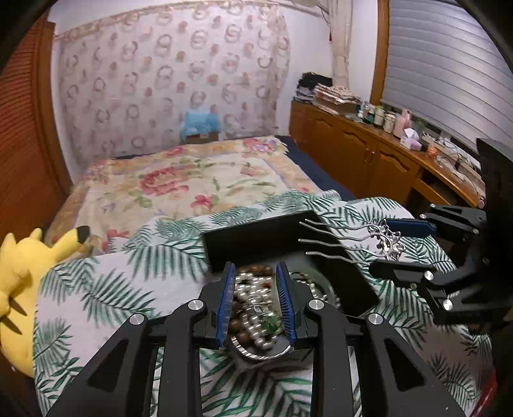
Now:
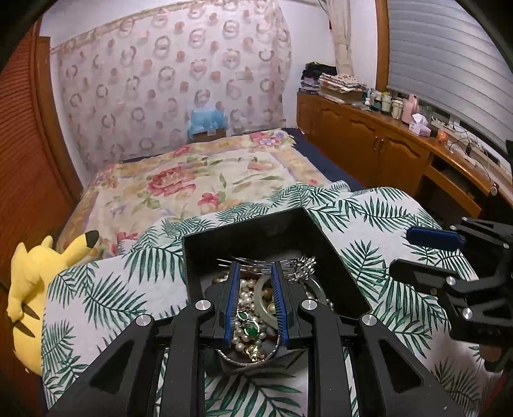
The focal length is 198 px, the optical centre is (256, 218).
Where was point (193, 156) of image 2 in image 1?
[186, 158]
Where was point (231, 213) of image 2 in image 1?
[225, 216]
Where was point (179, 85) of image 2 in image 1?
[176, 85]
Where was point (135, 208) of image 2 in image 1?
[127, 205]
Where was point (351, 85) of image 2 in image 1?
[346, 97]
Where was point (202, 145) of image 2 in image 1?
[195, 147]
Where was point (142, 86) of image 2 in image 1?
[139, 83]
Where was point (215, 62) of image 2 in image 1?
[214, 65]
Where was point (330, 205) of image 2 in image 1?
[331, 211]
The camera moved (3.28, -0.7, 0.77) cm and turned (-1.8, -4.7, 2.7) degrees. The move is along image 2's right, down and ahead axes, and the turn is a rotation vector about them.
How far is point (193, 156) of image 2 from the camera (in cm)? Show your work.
Same point in image 1: (186, 158)
Lens distortion: too large to triangulate
Depth by eye ≈ 108.8 cm
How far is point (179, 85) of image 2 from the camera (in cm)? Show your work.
Same point in image 1: (176, 85)
Lens distortion: too large to triangulate
Depth by eye ≈ 139.7 cm
